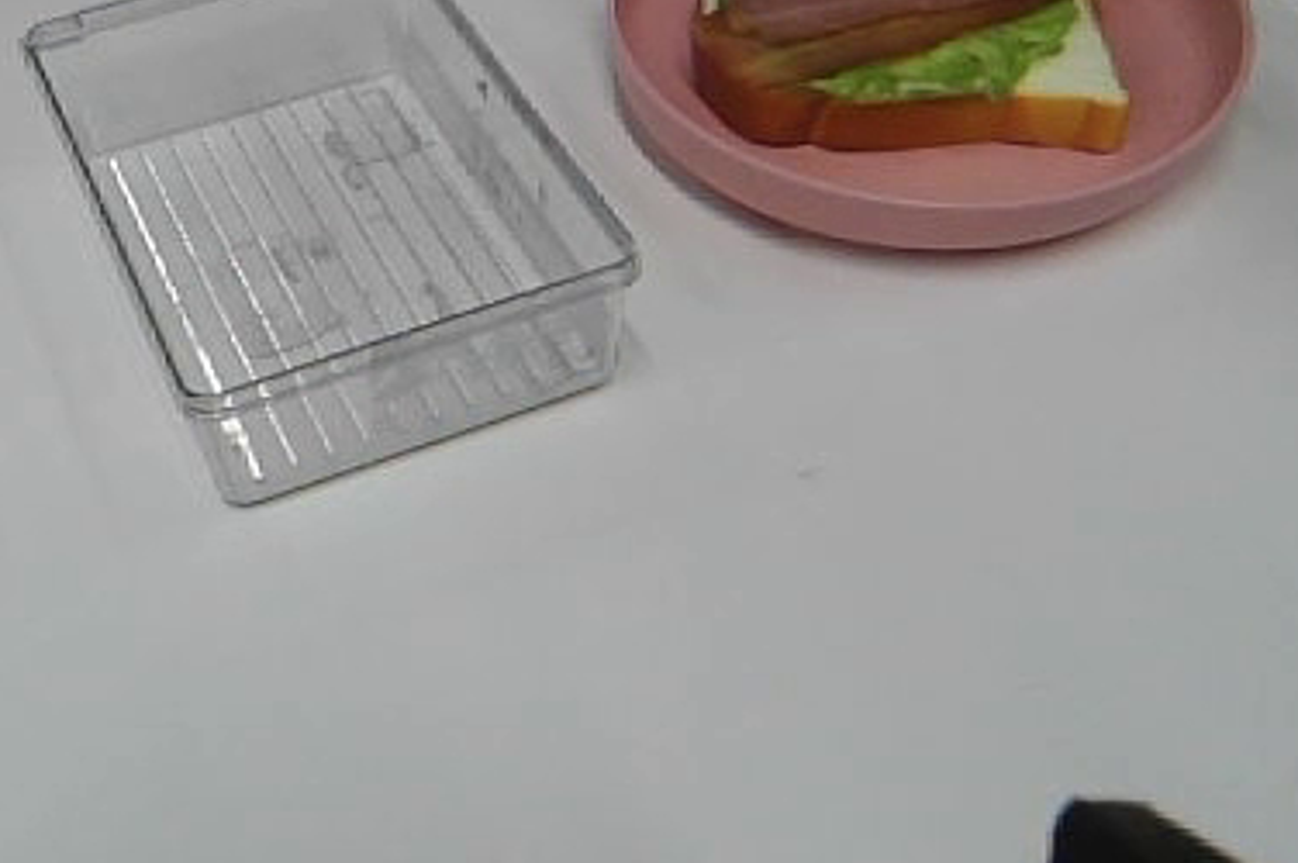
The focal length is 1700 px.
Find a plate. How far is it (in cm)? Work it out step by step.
Location: (1175, 8)
Opposite edges: (616, 43), (1251, 43)
Size in the image = 1251 - 616 = 635 px
True size ≈ 20.3 cm
Depth = focal length × true size / size in the image = 1700 × 20.3 / 635 = 54.3 cm
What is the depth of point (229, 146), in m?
0.584
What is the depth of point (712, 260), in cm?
53.7
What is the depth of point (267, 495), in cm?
47.7
